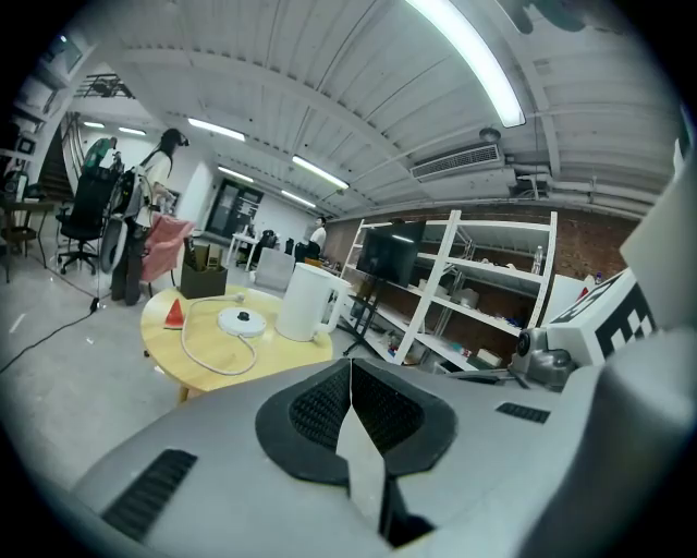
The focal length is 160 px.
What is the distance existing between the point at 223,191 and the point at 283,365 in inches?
259.01

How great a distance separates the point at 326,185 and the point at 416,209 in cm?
267.0

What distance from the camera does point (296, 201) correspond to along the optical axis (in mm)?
5315

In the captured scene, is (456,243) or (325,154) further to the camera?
(325,154)

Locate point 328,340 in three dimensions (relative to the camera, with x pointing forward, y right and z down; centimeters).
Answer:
(56.8, -7.6, 22.4)

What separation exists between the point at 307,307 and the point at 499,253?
226.2cm

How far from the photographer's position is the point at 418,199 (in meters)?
2.93

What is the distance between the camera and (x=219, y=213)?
4.49 metres

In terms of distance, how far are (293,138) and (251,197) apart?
3.23 metres

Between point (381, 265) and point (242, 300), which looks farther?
point (381, 265)

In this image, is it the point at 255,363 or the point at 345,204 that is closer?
the point at 255,363

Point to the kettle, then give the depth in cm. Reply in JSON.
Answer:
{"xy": [305, 303], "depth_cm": 47.3}

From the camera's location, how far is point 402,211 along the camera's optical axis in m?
3.38

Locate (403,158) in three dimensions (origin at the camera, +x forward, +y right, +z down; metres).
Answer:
(2.117, 0.823, -1.828)

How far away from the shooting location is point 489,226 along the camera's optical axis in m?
1.25

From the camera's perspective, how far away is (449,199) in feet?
7.45

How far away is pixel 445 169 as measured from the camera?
1.70 metres

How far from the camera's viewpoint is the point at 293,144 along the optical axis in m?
2.70
